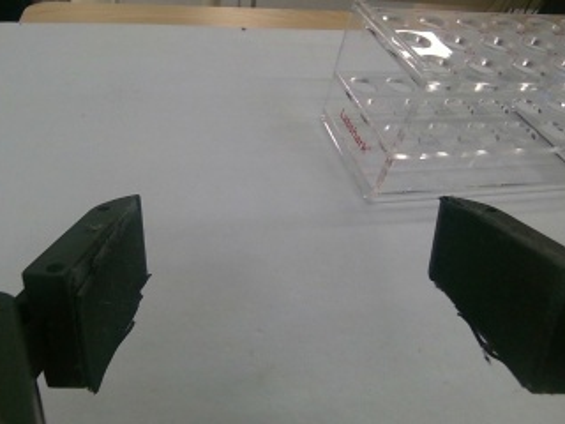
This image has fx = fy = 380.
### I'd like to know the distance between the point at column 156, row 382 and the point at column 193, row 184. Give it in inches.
Roughly 4.0 inches.

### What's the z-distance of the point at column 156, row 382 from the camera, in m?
Roughly 0.129 metres.

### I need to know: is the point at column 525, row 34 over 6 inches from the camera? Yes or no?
Yes.

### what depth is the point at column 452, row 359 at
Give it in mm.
Roughly 157 millimetres.

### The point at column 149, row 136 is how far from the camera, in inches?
Roughly 8.6 inches.

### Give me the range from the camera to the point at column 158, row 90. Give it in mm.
Roughly 252 millimetres.

